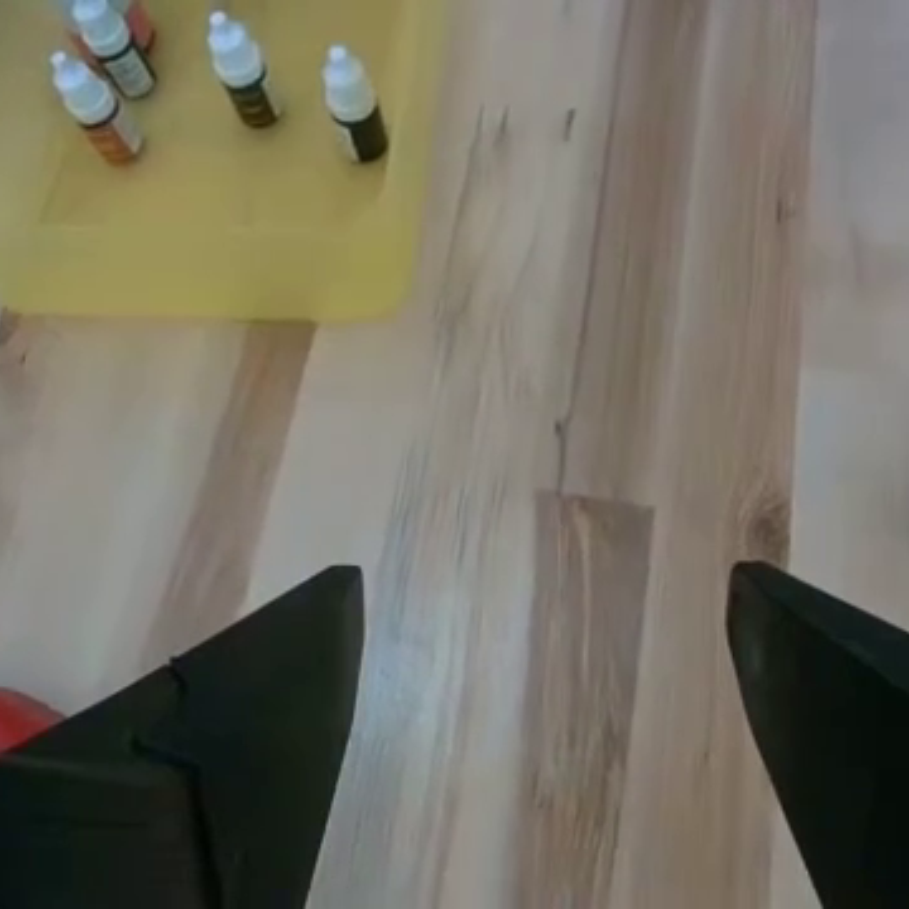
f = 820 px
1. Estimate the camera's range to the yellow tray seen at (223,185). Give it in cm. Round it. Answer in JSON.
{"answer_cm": 33}
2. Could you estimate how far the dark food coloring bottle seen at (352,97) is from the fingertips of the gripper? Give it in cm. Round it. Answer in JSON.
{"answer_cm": 25}
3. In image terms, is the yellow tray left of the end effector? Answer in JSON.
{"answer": true}
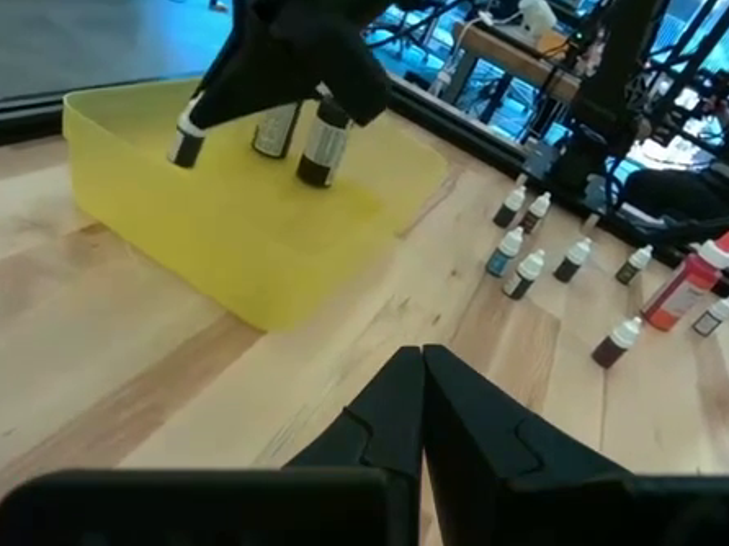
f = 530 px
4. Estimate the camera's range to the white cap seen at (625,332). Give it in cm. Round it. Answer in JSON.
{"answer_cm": 42}
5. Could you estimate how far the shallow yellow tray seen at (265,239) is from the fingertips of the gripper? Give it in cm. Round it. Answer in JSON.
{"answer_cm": 19}
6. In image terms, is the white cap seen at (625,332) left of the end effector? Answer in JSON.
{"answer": false}
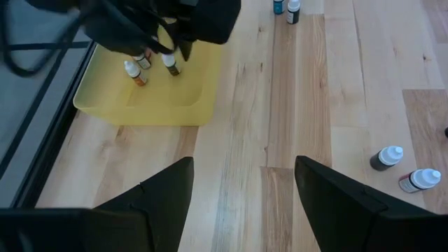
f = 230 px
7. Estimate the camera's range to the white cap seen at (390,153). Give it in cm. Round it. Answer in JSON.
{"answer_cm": 22}
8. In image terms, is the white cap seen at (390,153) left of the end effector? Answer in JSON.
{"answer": false}
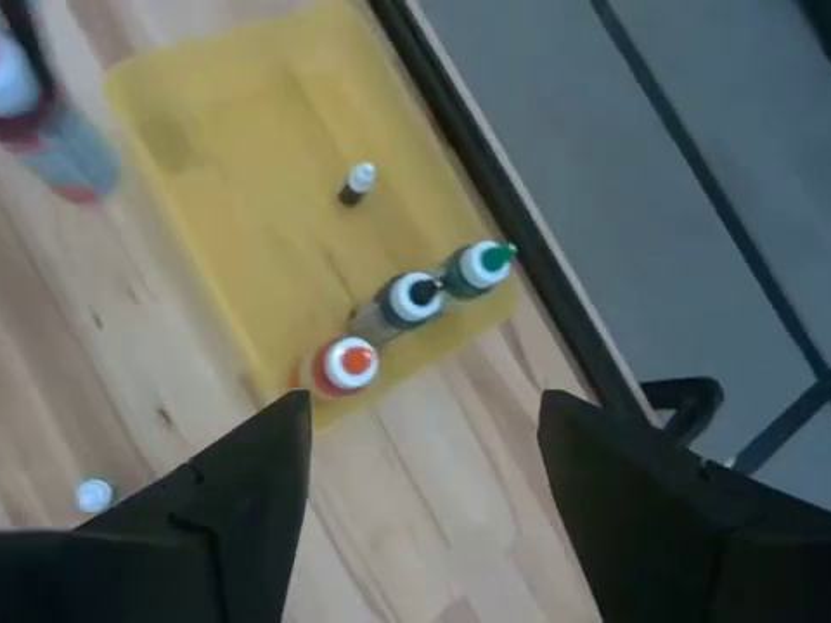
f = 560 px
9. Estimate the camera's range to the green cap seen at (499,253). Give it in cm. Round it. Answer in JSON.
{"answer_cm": 34}
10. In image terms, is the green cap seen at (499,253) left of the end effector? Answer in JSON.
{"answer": false}
